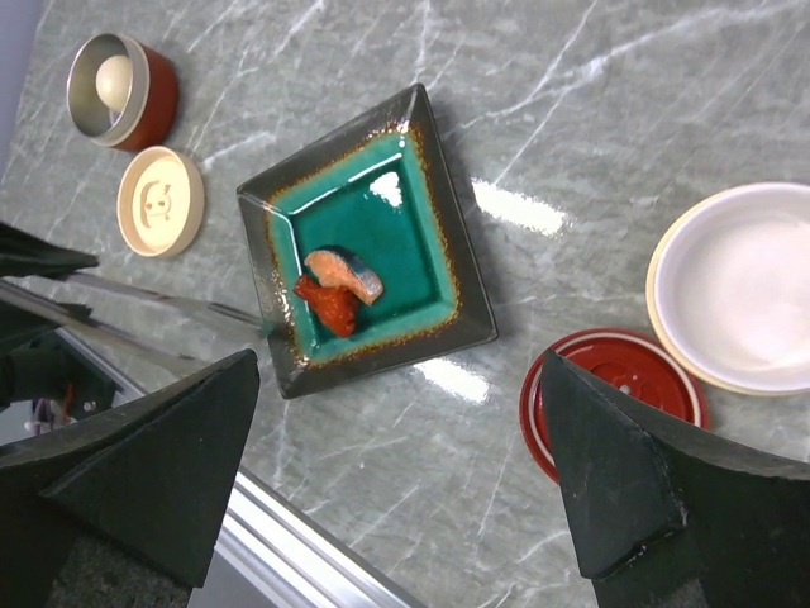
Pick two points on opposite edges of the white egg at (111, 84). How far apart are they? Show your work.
True span ≈ 5.3 cm
Edge pixels: (108, 106), (117, 56)
Apparent span = √((117 - 108)² + (106 - 56)²) = 51 px
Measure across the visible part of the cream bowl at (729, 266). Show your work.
True span ≈ 10.9 cm
Edge pixels: (728, 190), (728, 388)
Apparent span = 388 - 190 = 198 px
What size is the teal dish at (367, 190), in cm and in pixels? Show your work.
True span ≈ 20.1 cm
Edge pixels: (323, 138), (390, 366)
Apparent span = √((390 - 323)² + (366 - 138)²) = 238 px
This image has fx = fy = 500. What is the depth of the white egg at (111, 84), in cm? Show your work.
Distance = focal length · true span / apparent span = 500 · 5.3 / 51 = 52.0 cm
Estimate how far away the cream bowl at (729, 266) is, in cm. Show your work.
Distance = focal length · true span / apparent span = 500 · 10.9 / 198 = 27.5 cm
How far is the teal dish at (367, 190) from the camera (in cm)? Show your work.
Distance = focal length · true span / apparent span = 500 · 20.1 / 238 = 42.2 cm
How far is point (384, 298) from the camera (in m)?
0.411
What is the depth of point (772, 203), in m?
0.269
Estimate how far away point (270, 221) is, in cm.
46.0
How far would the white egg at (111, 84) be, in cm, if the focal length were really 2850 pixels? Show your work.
Distance = focal length · true span / apparent span = 2850 · 5.3 / 51 = 296.2 cm
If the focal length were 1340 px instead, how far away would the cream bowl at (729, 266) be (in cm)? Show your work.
Distance = focal length · true span / apparent span = 1340 · 10.9 / 198 = 73.8 cm
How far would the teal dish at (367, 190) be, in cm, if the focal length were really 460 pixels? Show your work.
Distance = focal length · true span / apparent span = 460 · 20.1 / 238 = 38.8 cm
